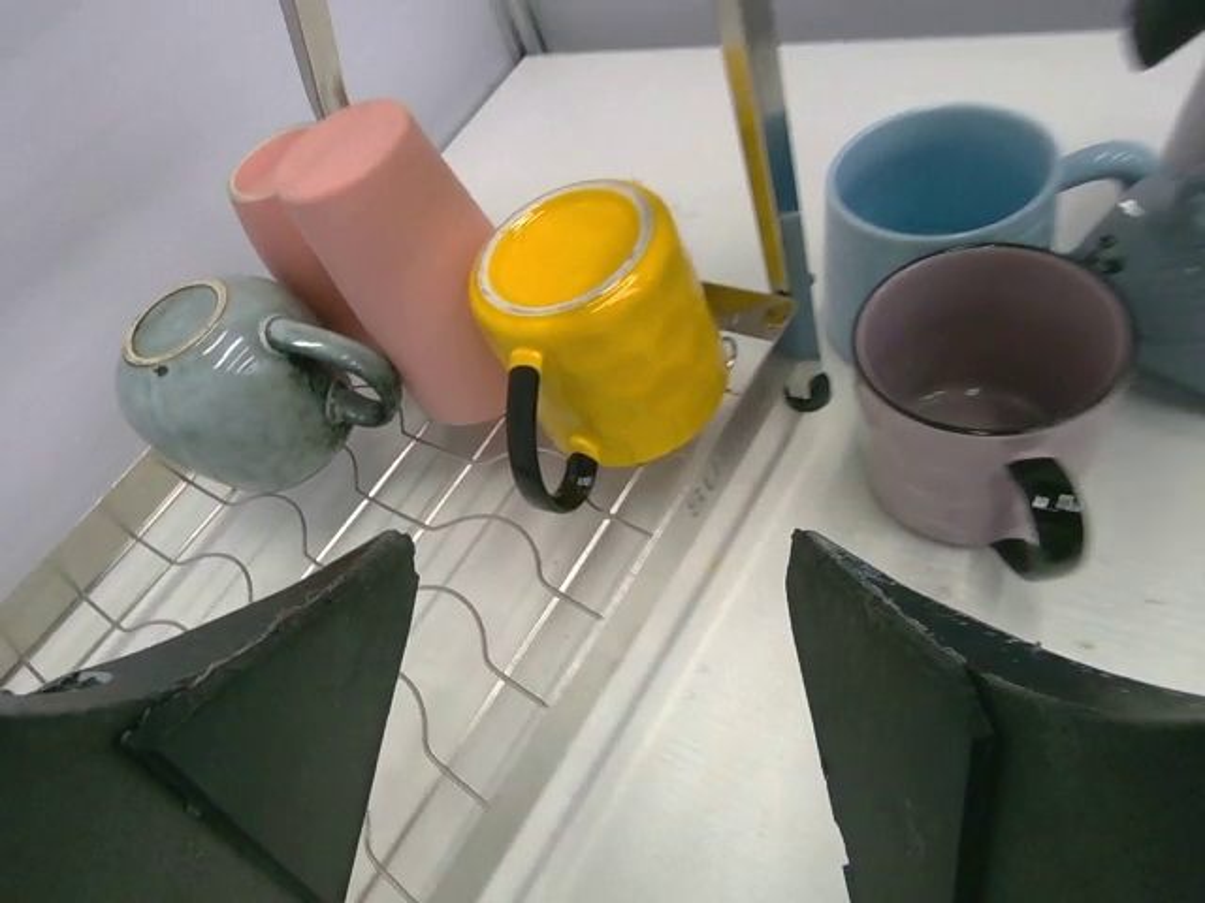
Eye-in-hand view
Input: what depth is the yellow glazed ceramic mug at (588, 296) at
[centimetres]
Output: approx. 25.2 centimetres
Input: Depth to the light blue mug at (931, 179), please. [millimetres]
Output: approx. 336 millimetres
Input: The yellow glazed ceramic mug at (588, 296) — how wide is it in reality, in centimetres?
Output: approx. 8.1 centimetres
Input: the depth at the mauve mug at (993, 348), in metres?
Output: approx. 0.310 metres
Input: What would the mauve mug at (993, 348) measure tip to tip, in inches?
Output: approx. 4.6 inches
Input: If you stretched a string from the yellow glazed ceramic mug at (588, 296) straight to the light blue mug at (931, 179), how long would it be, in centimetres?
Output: approx. 19.1 centimetres
